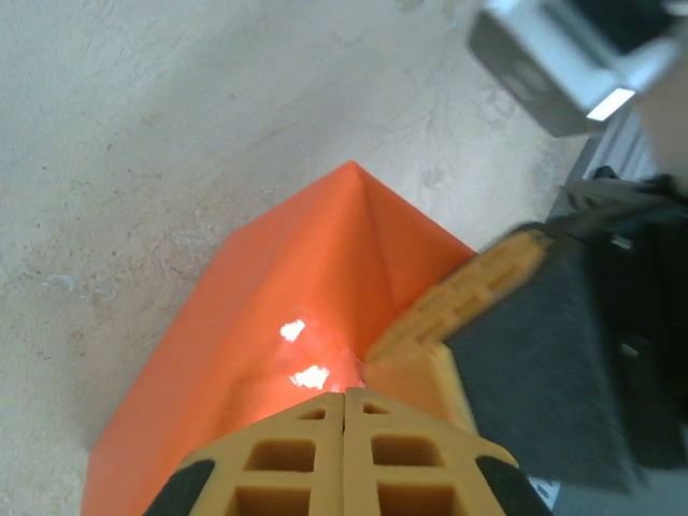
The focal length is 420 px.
How much further from the camera does the spot at pixel <369, 37> appear to be than the orange paper at pixel <291, 312> in inches? Leave out the unit.
9.1
Work out how far the spot at pixel <330, 120> is from the camera's viewpoint. Report lengths in inches. Leave out the unit.
12.4
Which one's further back, the spot at pixel <44, 366> or the spot at pixel <184, 197>?
spot at pixel <184, 197>
I want the one farther from the camera, the spot at pixel <86, 26> or the spot at pixel <357, 230>.
spot at pixel <86, 26>
Say the depth of the spot at pixel <269, 355>. Report lengths in inches. Leave out the unit.
4.2
Not the pixel distance, the real one: how far is the orange paper at pixel <291, 312> from the spot at pixel <330, 120> in inches? Leave out the unit.
9.2
